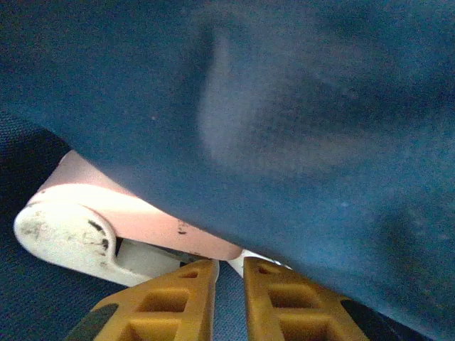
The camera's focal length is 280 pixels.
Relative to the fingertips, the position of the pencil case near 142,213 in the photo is higher.
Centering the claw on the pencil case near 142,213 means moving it 3.0 centimeters to the left and 1.8 centimeters up.
